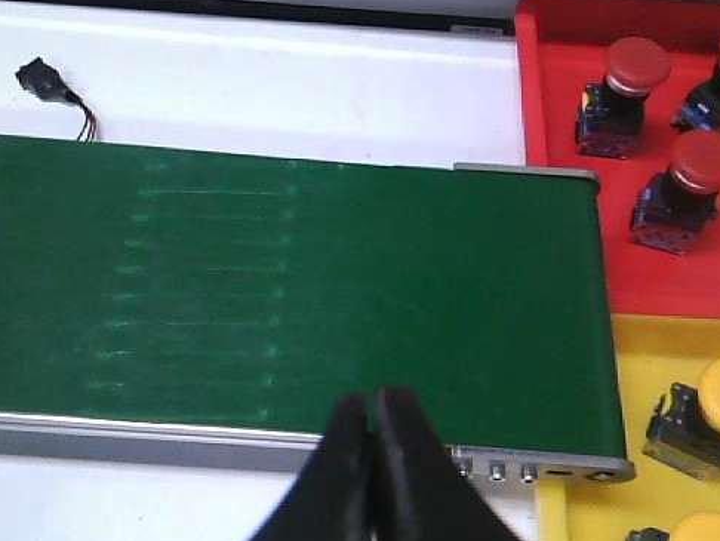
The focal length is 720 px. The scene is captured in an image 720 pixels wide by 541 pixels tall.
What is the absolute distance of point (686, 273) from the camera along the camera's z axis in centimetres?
43.4

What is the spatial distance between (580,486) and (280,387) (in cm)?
16.3

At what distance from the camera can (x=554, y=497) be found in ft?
1.141

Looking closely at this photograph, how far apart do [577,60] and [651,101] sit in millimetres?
60

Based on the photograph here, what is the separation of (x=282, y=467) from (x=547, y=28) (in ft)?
1.148

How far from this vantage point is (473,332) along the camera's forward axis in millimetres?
343

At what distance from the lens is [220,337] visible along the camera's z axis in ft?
1.123

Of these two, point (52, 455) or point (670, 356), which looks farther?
point (670, 356)

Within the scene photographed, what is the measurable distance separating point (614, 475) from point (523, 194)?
145mm

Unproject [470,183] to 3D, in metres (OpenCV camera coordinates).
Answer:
(0.059, -0.046, 0.382)

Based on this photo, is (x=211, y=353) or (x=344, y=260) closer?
(x=211, y=353)

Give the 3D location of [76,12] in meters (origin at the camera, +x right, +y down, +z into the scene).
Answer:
(-0.205, -0.186, 0.528)

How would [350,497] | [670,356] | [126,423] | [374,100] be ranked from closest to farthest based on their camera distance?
[350,497], [126,423], [670,356], [374,100]

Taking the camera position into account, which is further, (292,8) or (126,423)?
(292,8)

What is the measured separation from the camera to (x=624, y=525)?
1.190 feet

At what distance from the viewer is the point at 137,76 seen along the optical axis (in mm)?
501

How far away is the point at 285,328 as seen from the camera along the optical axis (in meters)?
0.344

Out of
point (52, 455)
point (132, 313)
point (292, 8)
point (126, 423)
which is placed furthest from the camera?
point (292, 8)

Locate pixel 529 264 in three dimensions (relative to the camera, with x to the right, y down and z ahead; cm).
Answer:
(8.5, -0.3, 36.2)

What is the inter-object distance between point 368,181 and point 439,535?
1.038 ft

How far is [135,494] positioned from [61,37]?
32.7cm

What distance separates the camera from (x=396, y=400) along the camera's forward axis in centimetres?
10.9

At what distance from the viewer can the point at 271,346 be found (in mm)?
340
